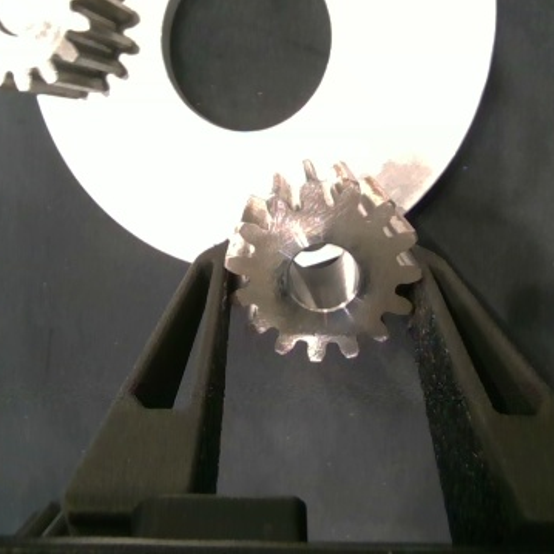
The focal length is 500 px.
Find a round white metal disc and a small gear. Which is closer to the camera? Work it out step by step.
Round white metal disc: pixel (170, 170), depth ~ 15.6 cm
Small gear: pixel (324, 300), depth ~ 11.4 cm
Compare the depths: 11.4 < 15.6
Answer: small gear
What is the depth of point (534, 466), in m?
0.068
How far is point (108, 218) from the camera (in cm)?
17.4
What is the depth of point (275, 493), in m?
0.192
